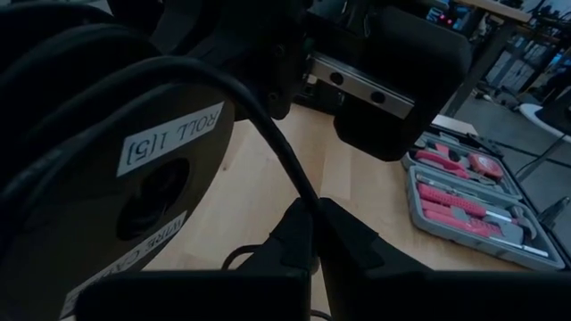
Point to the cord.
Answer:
(304, 186)

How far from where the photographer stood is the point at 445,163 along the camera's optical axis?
19.80 inches

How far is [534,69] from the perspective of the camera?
3407mm

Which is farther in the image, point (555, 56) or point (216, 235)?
point (555, 56)

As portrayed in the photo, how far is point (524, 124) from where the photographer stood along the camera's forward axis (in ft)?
10.460

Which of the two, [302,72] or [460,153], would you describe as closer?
[302,72]

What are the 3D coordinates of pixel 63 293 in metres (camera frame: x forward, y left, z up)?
(0.062, 0.049, -0.029)

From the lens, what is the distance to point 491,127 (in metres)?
2.862

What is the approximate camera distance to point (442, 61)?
4.01 inches

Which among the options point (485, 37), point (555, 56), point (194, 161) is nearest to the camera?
point (194, 161)

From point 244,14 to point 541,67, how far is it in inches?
177.81

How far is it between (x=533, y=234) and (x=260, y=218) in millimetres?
384

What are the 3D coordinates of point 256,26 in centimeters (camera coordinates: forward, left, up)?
(10.9, 1.2, 5.1)

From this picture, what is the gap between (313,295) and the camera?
282 mm

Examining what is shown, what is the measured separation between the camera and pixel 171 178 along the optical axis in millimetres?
76

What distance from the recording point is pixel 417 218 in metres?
0.380

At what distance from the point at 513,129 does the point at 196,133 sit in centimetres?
377.2

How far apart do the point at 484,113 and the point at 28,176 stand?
380.8 cm
